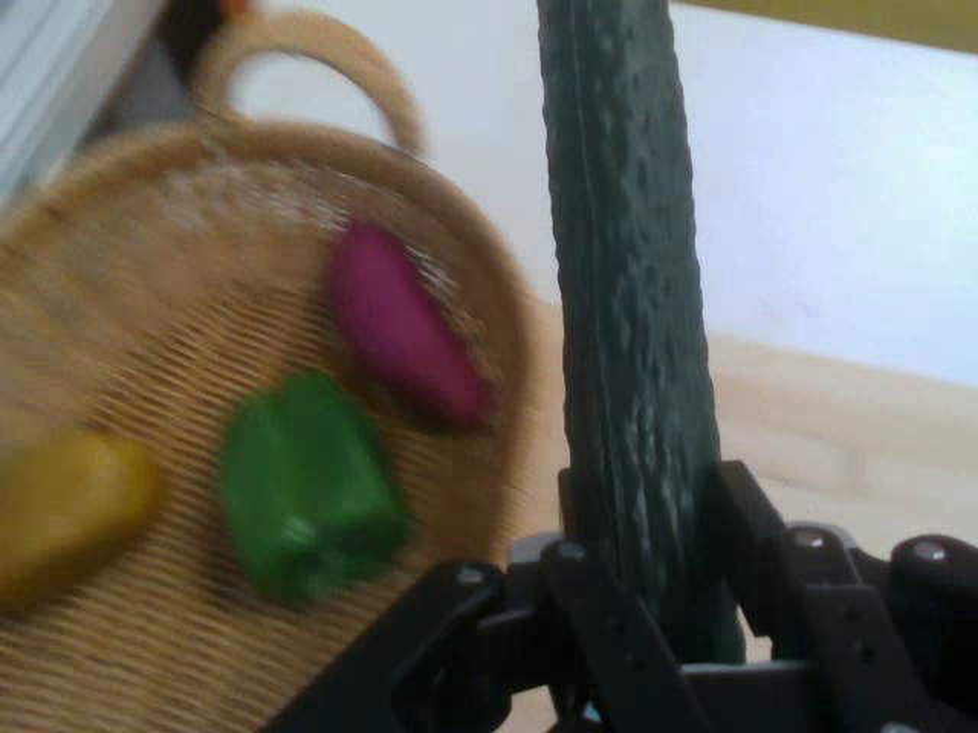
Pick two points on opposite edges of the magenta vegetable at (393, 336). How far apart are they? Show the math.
Actual size ≈ 4.4 cm
Edges: (358, 358), (439, 308)
Size in pixels = √((439 - 358)² + (358 - 308)²) = 95 px
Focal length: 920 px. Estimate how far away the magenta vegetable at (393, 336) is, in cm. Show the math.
Distance from the camera = focal length · actual size / size in pixels = 920 · 4.4 / 95 = 42.6 cm
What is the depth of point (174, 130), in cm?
44.0
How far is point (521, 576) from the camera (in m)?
0.14
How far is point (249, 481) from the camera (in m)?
0.36
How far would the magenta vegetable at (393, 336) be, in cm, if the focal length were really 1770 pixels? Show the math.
Distance from the camera = focal length · actual size / size in pixels = 1770 · 4.4 / 95 = 82.0 cm
